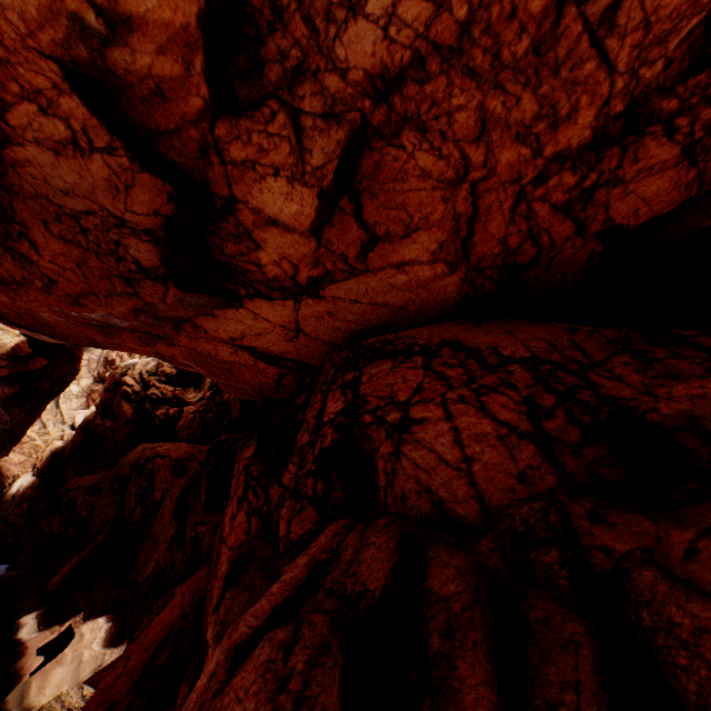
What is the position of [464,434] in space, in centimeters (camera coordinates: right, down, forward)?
(149, 108, 483)

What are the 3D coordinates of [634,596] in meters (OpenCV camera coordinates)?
(2.48, 2.14, 3.16)

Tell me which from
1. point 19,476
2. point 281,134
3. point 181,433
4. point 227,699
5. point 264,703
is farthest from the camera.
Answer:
point 19,476

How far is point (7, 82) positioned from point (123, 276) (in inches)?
143

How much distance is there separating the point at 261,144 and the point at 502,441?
5.62 meters

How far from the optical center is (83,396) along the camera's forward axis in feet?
152

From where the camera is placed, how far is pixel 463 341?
5938mm

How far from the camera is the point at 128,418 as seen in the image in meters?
35.3

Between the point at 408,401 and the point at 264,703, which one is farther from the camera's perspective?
the point at 408,401

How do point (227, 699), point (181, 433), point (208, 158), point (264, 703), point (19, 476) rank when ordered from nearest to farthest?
point (264, 703)
point (227, 699)
point (208, 158)
point (181, 433)
point (19, 476)

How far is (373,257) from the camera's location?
7.11 m

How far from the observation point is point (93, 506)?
30859mm

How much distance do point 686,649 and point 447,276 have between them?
19.3ft

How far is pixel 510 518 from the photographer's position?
4.10m

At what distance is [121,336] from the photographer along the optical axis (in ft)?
35.1

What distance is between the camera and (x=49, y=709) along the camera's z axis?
1259 cm

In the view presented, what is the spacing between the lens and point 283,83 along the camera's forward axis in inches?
199

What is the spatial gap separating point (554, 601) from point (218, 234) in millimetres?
7548

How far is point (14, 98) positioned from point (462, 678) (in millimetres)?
8729

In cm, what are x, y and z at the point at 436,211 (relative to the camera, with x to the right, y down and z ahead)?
(139, -249, 614)

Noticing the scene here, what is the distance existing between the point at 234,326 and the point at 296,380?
3174 millimetres

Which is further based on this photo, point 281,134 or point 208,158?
point 208,158

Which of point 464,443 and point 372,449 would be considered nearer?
point 464,443
